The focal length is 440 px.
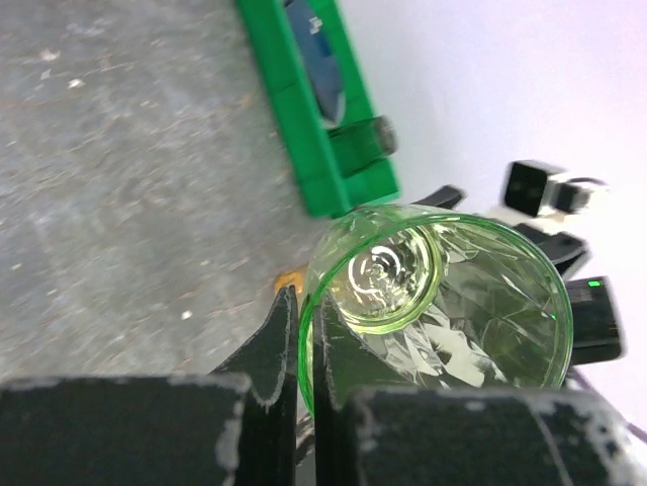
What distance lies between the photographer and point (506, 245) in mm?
155

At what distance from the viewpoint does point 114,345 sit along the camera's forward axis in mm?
304

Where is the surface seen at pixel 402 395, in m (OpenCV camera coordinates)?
(0.006, 0.012, 0.033)

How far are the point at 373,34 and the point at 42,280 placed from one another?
2.259ft

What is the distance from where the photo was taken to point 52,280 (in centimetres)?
27.9

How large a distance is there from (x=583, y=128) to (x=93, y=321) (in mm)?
696

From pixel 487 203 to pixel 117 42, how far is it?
1.932 ft

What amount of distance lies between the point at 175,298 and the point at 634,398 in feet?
2.369

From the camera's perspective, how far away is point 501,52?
0.688 m

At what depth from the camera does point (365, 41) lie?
0.779 meters

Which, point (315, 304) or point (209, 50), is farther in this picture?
point (209, 50)

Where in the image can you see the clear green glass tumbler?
(474, 324)

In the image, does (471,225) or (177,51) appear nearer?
(471,225)

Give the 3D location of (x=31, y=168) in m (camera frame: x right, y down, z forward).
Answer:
(-0.196, -0.050, 0.286)

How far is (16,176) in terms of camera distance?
0.906 feet

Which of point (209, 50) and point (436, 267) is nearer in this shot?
point (436, 267)

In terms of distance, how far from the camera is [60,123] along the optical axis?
313 millimetres

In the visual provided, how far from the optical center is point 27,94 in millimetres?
297
